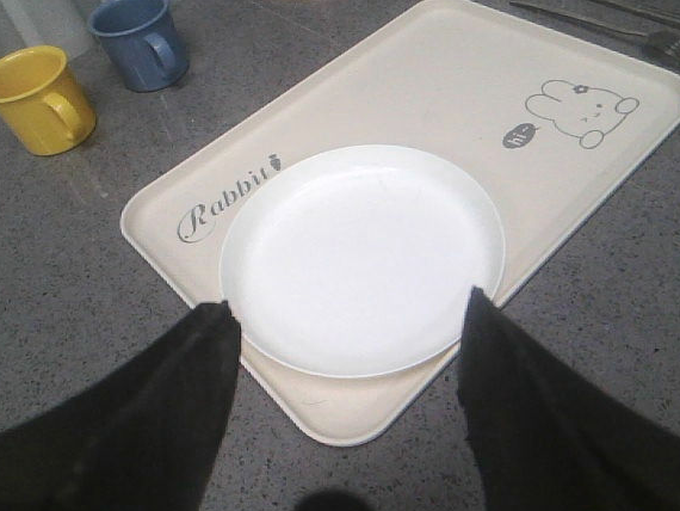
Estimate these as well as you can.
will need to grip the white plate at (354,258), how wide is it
About 18.1 centimetres
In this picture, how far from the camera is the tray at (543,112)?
About 45.9 centimetres
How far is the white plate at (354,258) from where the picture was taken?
About 39.0 centimetres
